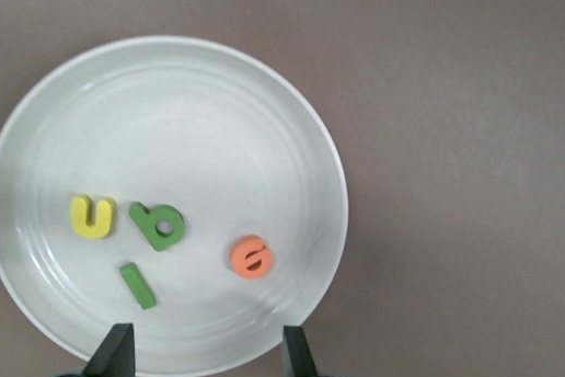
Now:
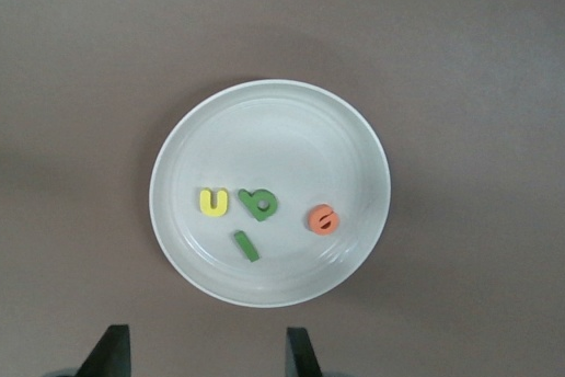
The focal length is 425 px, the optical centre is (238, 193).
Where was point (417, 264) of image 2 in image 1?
[377, 330]
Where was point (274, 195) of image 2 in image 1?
[182, 215]
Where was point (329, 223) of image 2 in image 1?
[258, 262]
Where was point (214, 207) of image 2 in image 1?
[91, 224]
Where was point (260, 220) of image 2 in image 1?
[158, 250]
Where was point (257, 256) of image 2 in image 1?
[154, 302]
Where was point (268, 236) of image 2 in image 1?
[171, 273]
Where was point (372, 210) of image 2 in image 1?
[321, 250]
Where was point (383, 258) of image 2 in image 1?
[332, 318]
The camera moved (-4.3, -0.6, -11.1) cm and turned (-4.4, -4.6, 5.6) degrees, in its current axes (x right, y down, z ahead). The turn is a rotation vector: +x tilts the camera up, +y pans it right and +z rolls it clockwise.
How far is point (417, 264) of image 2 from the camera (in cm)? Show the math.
In image 1: (377, 330)
Lens distortion: small
With the camera's turn undone = (377, 330) rotated by (4.4, 4.6, -5.6) degrees = (424, 283)
Shift in y = 283 - 264 = 19 px
Pixels from centre = 283 - 193 = 90 px
Depth = (focal length * move down - pixels from centre * move ahead) / shift = (425 * (-0.6) - 90 * (-11.1)) / 19 = (-255 - (-999)) / 19 = 744 / 19 = 39.2 cm
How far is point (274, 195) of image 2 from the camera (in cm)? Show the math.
In image 1: (182, 215)
Lens distortion: small
With the camera's turn undone = (182, 215) rotated by (4.4, 4.6, -5.6) degrees = (217, 186)
Shift in x = 217 - 274 = -57 px
Pixels from centre = 217 - 238 = -21 px
Depth = (focal length * move right - pixels from centre * move ahead) / shift = (425 * (-4.3) - (-21) * (-11.1)) / (-57) = (-1827.5 - 233.1) / (-57) = -2060.6 / (-57) = 36.2 cm
